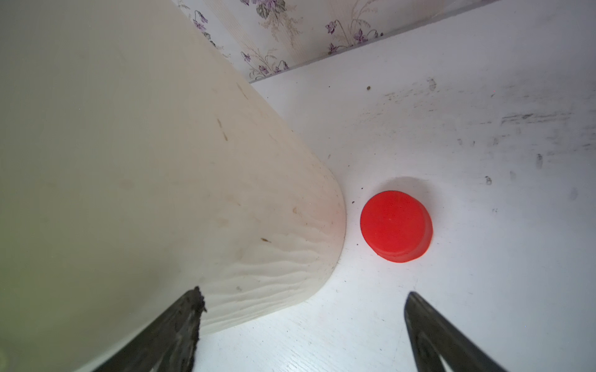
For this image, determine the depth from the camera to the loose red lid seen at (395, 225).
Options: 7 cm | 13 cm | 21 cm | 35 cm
21 cm
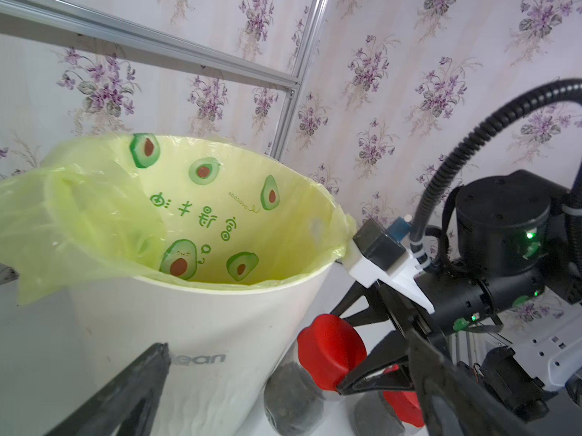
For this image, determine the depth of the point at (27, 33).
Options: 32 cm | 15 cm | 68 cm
32 cm
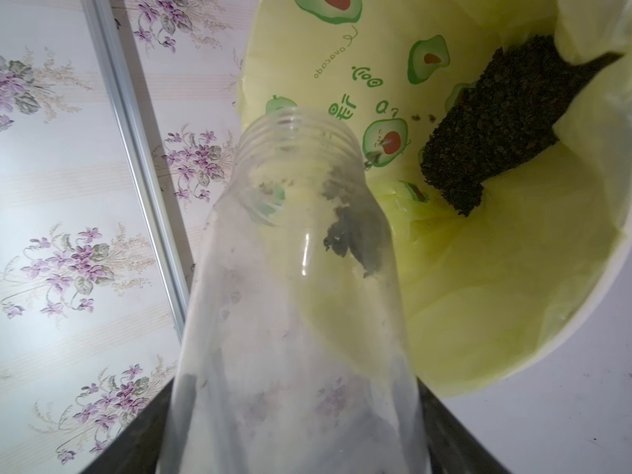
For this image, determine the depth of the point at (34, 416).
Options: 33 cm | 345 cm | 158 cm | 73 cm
33 cm
